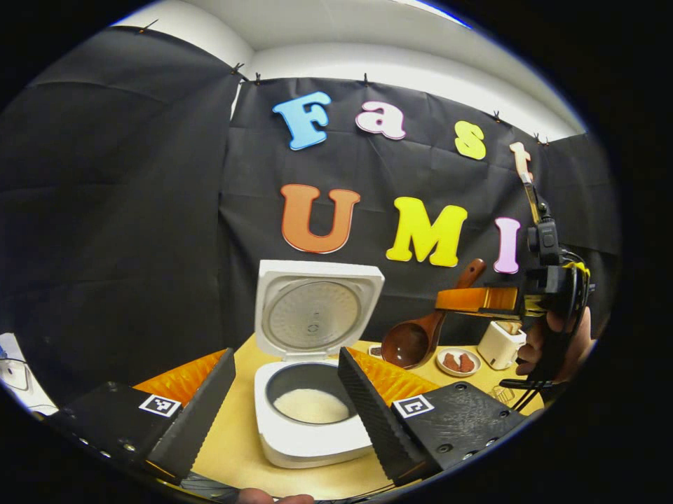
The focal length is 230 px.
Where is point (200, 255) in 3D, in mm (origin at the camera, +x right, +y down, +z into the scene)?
(-507, 16, 726)

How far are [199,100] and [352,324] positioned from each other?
99.4cm

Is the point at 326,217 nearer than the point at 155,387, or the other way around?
the point at 155,387

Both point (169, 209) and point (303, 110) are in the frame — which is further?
point (303, 110)

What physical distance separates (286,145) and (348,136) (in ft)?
0.871

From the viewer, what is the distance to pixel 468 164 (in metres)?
0.808

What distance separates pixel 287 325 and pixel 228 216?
63.3cm

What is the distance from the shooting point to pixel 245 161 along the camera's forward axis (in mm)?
806

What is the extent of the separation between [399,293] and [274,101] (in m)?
1.105

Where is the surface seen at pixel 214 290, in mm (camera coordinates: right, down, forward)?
(-500, 187, 818)

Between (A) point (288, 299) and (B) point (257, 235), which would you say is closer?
(A) point (288, 299)

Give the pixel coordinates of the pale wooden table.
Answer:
[226, 448]

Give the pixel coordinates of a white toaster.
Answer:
[501,344]

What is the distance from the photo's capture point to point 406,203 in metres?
0.850

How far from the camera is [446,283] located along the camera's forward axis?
0.883 meters

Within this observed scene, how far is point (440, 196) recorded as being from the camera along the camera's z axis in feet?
2.765

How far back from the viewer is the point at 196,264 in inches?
28.11

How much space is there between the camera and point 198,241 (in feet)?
2.333

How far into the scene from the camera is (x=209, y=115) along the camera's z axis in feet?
2.030
